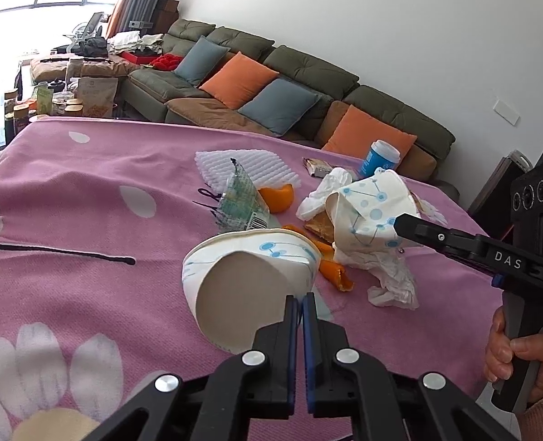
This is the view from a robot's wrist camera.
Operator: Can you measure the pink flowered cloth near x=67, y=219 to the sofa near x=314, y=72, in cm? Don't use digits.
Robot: one hundred eighty-two centimetres
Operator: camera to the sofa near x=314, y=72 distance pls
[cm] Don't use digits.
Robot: one hundred sixty-five centimetres
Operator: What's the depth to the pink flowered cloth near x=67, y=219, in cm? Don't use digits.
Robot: eighteen centimetres
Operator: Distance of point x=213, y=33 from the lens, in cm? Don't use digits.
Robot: two hundred seven centimetres
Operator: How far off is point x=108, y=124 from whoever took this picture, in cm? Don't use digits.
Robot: thirty-two centimetres
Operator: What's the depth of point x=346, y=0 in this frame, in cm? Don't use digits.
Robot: one hundred fifty-two centimetres
